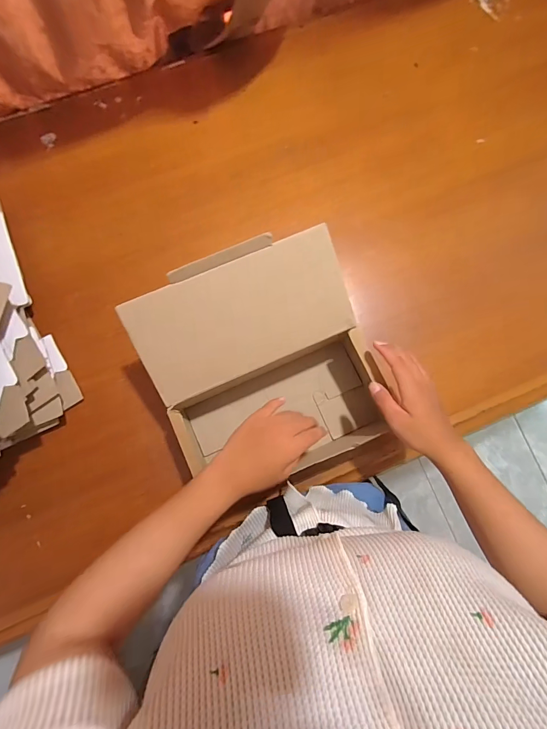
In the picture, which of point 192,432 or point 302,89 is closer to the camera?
point 192,432

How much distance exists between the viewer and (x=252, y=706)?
190 millimetres

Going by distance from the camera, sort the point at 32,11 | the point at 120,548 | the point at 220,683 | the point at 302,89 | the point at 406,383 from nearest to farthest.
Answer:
the point at 220,683
the point at 120,548
the point at 406,383
the point at 32,11
the point at 302,89

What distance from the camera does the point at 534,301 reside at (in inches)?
22.65

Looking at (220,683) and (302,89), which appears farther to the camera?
(302,89)

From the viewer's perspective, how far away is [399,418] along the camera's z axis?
1.340 feet

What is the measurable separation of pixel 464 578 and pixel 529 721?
0.071 metres

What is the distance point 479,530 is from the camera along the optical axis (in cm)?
38.6

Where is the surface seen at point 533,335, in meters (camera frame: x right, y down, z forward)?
(0.418, -0.046, 0.569)

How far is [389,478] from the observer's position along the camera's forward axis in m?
1.264

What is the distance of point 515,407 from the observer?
0.567m

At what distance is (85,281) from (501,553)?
26.38 inches

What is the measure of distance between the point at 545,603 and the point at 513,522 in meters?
0.071

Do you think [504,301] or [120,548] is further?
[504,301]

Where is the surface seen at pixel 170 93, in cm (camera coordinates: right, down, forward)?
(-18.0, -47.5, 61.7)

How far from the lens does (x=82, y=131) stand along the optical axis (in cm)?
60.7

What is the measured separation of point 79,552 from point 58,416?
0.201 meters

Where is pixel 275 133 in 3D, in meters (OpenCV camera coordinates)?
(0.004, -0.388, 0.593)

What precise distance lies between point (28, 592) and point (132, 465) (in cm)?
21.3

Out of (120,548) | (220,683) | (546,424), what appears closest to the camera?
(220,683)

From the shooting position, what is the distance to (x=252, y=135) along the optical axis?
59.9cm

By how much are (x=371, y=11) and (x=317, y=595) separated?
2.926 feet

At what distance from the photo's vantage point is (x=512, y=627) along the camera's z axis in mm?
204
